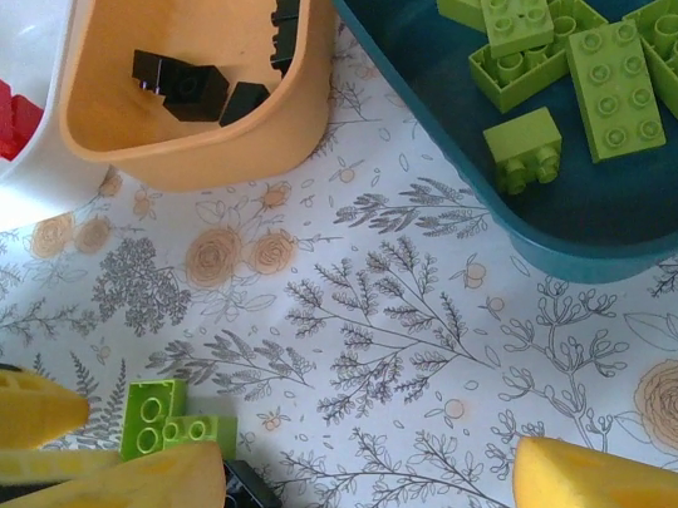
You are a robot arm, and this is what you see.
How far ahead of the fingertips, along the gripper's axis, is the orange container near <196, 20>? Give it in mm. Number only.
363
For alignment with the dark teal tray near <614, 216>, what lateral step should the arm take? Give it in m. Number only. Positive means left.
-0.122
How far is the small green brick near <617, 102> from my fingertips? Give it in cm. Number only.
21.7
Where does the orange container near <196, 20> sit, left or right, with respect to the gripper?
left
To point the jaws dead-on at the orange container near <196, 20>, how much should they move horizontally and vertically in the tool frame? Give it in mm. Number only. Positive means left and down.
129, -94
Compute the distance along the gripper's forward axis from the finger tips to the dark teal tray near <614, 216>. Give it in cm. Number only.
15.6
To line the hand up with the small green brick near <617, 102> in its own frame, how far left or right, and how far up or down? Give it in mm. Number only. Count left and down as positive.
-120, -50
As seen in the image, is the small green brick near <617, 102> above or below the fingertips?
above
